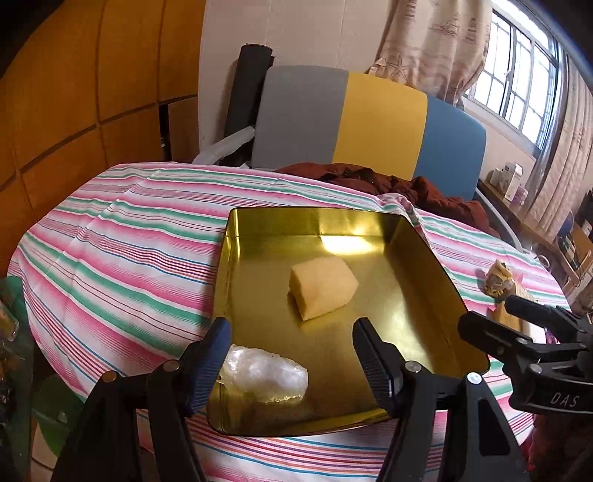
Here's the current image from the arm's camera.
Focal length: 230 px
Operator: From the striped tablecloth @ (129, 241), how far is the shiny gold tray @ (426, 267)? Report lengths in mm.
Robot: 463
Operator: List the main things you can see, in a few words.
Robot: Gold tray, pale block, crinkled plastic, striped cloth, black grippers, chair, curtains, window
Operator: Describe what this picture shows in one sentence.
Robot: Black robot grippers reach over a table with a striped cloth, where a shiny gold tray holds a pale block and a clear, crinkled plastic-looking item.
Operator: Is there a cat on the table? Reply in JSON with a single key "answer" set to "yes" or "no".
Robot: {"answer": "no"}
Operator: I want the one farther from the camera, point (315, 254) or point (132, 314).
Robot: point (315, 254)
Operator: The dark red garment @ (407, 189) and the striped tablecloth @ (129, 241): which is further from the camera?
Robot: dark red garment
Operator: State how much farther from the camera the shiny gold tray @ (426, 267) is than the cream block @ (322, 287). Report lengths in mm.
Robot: 47
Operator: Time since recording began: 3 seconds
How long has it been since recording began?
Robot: 3 seconds
